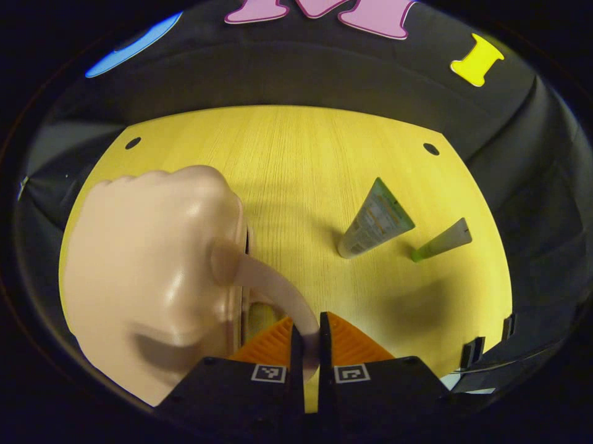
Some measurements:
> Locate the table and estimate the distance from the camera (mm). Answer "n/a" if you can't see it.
column 300, row 160, 351 mm
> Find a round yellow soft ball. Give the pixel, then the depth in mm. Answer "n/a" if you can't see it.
n/a
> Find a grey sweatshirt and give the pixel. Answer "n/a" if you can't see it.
n/a
